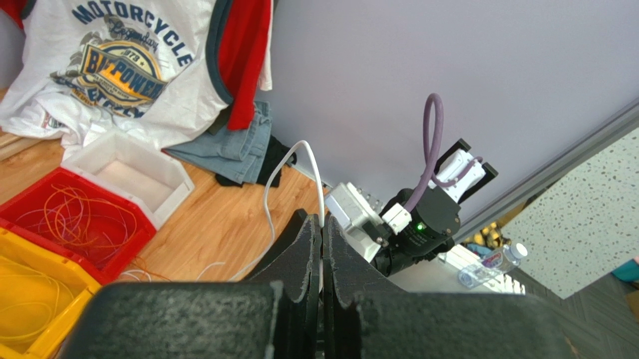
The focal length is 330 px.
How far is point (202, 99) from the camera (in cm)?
64.7
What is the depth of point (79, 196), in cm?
52.9
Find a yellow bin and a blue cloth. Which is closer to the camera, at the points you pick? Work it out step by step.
Yellow bin: pixel (47, 285), depth ≈ 48.7 cm
Blue cloth: pixel (227, 152), depth ≈ 73.1 cm
Depths: 48.7 < 73.1
Closer: yellow bin
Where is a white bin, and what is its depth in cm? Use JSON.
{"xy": [118, 162], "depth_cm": 65.5}
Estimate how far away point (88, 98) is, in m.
0.60
